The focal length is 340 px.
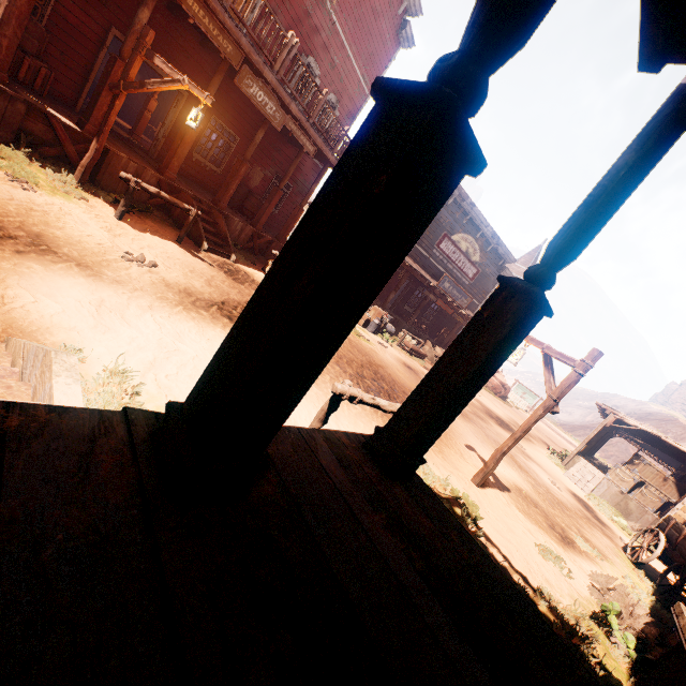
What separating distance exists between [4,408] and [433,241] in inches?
849

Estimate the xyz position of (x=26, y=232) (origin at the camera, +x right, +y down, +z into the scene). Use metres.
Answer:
(-4.06, -1.42, 4.39)

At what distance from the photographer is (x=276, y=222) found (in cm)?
1761

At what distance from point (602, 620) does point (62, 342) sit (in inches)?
310

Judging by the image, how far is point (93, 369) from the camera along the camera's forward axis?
3.09 m

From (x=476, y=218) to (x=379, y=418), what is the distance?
18502 mm

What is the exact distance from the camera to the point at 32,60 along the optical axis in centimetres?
727

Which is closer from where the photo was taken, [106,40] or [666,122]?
[666,122]

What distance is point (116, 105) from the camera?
6809mm

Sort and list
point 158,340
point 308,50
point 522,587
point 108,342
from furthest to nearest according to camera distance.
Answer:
point 308,50
point 522,587
point 158,340
point 108,342

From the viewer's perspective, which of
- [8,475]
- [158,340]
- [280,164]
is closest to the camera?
[8,475]

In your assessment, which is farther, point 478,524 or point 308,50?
point 308,50

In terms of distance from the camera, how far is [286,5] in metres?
11.5

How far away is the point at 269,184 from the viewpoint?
1573cm

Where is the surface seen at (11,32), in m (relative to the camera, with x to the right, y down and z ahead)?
(-5.65, -5.29, 5.84)

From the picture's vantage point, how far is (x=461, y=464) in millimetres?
7344

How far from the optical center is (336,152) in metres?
13.1

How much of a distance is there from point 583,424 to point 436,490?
6934 cm

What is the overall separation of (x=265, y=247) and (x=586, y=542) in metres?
14.0

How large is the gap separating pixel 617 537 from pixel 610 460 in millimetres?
50618

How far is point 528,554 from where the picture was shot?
5.54 m

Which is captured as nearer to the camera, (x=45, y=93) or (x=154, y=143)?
(x=45, y=93)

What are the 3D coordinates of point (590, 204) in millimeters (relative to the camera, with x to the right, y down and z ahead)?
(1605, -902, 2229)
